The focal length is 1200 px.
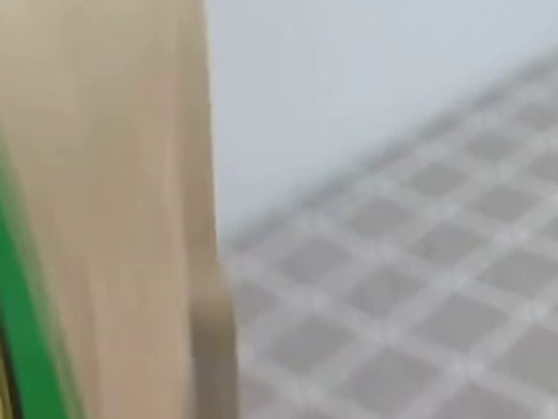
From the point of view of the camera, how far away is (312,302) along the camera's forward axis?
493 mm

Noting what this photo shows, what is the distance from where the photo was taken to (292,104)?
55.4cm

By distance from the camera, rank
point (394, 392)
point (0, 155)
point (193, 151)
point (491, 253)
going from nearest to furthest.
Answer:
point (0, 155) < point (193, 151) < point (394, 392) < point (491, 253)

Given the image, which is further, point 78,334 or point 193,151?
point 193,151

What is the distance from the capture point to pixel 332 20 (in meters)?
0.557

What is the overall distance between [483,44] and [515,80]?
3.4cm

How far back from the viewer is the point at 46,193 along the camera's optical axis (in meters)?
0.187

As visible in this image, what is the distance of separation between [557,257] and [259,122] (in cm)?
14.3

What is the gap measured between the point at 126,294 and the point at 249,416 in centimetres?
23.7

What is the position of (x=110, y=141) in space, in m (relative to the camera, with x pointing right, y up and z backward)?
(-0.028, 0.011, -0.198)

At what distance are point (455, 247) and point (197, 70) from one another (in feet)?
1.048

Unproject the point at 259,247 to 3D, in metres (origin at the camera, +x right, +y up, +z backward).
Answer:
(-0.009, -0.017, -0.533)

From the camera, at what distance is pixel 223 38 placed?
0.506 m

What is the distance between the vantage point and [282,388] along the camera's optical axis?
446 millimetres

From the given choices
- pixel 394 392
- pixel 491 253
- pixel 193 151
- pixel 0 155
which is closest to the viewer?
pixel 0 155

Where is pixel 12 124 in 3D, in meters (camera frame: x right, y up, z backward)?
(-0.040, 0.013, -0.182)

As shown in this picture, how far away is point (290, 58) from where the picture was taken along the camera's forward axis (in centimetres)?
54.3

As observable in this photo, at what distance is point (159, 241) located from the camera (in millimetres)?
214

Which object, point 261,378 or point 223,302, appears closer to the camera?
point 223,302

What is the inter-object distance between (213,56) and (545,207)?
6.67 inches

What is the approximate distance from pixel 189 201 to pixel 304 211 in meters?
0.334

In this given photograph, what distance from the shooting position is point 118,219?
201 millimetres

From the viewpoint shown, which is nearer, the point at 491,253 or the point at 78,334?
the point at 78,334
